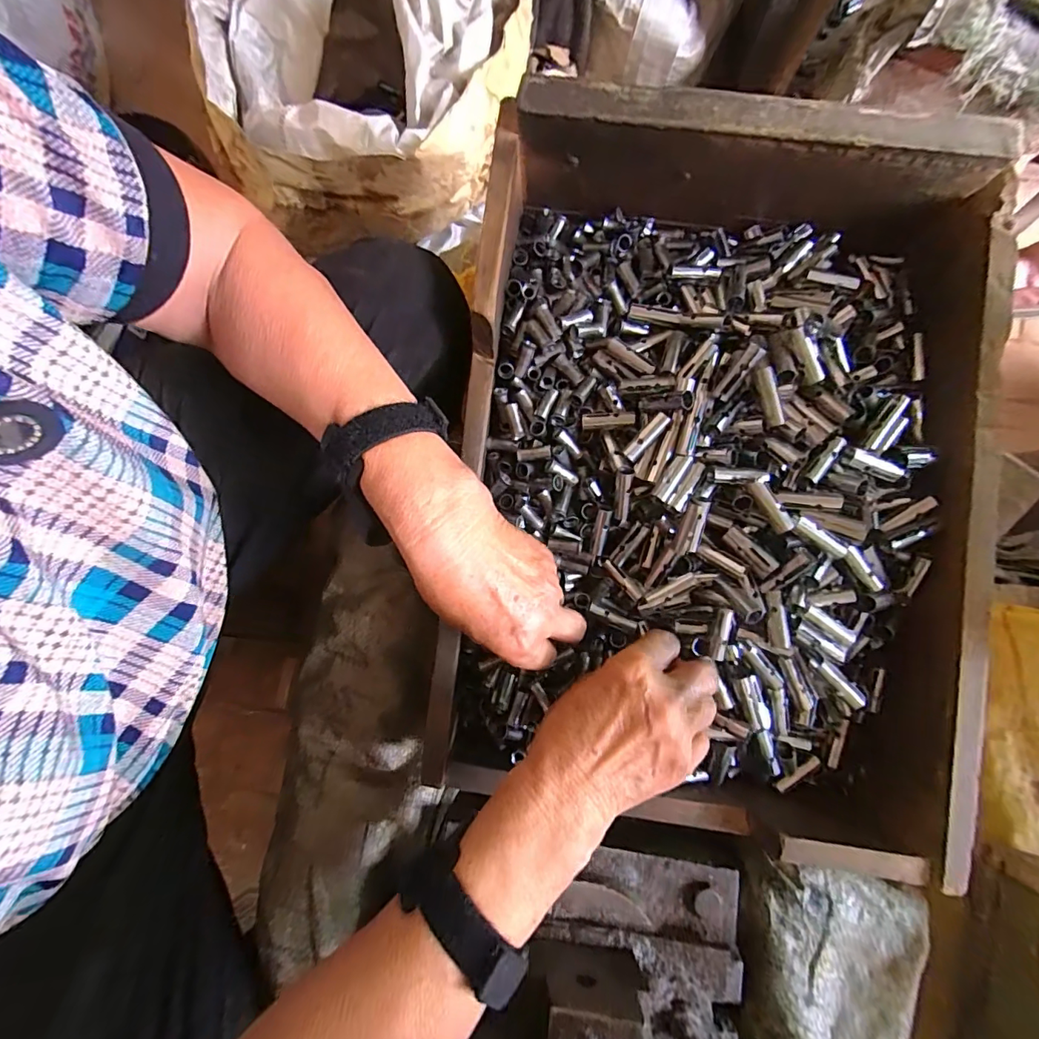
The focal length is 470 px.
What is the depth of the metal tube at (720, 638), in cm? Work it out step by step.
Opposite edges: (728, 608), (713, 661)
Real size ≈ 3.7 cm
Size in pixels = √((728 − 713)² + (661 − 608)²) = 55 px
Distance = focal length × real size / size in pixels = 470 × 3.7 / 55 = 31.6 cm
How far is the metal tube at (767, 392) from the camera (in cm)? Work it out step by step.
Opposite edges: (760, 363), (776, 428)
Real size ≈ 4.2 cm
Size in pixels = √((776 − 760)² + (428 − 363)²) = 67 px
Distance = focal length × real size / size in pixels = 470 × 4.2 / 67 = 29.5 cm
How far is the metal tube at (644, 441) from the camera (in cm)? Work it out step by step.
Opposite edges: (667, 415), (627, 459)
Real size ≈ 4.0 cm
Size in pixels = √((667 − 627)² + (459 − 415)²) = 59 px
Distance = focal length × real size / size in pixels = 470 × 4.0 / 59 = 31.9 cm
